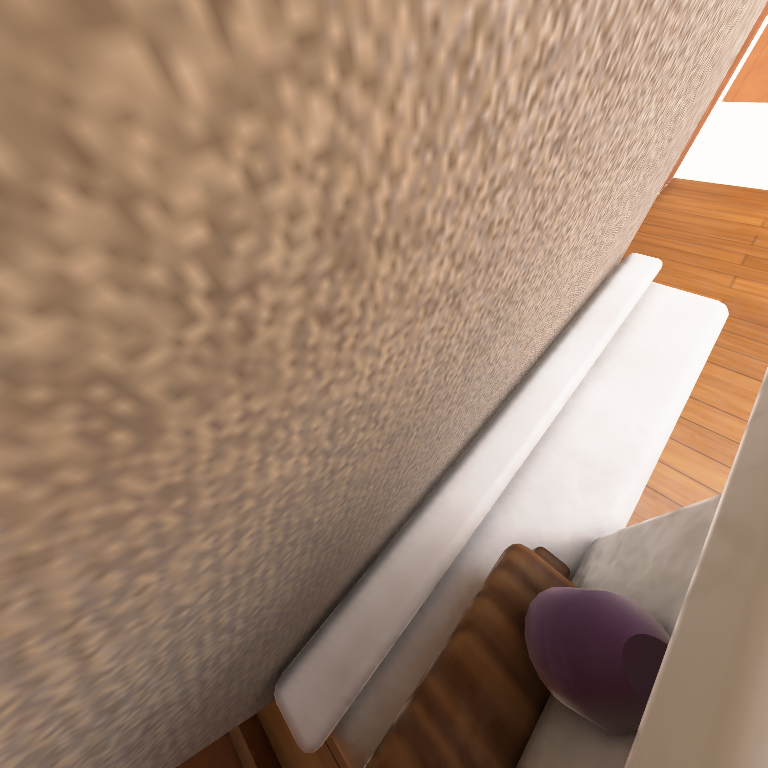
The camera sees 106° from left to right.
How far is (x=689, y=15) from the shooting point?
26.0cm

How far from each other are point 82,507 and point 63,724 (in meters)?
0.148

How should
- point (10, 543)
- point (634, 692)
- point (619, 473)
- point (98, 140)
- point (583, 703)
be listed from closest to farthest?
point (98, 140), point (10, 543), point (634, 692), point (583, 703), point (619, 473)

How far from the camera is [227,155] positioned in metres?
0.077

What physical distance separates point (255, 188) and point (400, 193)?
6.5 centimetres

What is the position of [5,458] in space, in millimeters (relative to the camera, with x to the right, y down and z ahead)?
(-99, 19, 76)

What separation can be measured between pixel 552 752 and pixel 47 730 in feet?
1.173

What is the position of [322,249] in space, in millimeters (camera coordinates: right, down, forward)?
(-24, -52, 112)

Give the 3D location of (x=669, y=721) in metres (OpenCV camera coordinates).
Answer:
(0.076, 0.090, 0.077)

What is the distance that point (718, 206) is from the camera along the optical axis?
1614 millimetres

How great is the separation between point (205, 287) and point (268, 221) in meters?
0.029

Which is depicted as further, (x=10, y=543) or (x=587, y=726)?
(x=587, y=726)

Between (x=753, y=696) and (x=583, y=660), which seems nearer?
(x=753, y=696)

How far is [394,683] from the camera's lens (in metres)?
0.402

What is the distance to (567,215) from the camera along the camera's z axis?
0.978 ft

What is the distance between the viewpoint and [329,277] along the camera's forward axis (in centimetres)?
12.1

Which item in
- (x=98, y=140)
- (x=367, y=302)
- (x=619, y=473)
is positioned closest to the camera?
(x=98, y=140)

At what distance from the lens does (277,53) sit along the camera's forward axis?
74 mm

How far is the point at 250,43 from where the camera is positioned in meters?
0.069

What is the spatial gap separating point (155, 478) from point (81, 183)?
95mm

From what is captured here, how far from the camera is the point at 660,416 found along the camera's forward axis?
0.575 metres

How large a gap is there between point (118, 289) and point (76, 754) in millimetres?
271

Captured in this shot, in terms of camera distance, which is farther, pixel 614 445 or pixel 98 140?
pixel 614 445
